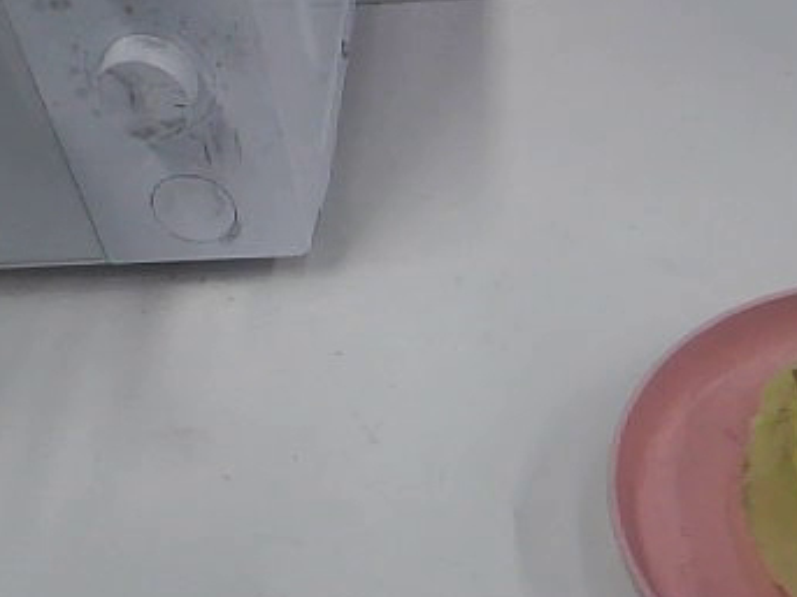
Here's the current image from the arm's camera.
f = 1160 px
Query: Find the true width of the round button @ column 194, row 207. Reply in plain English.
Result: About 3.5 cm across.
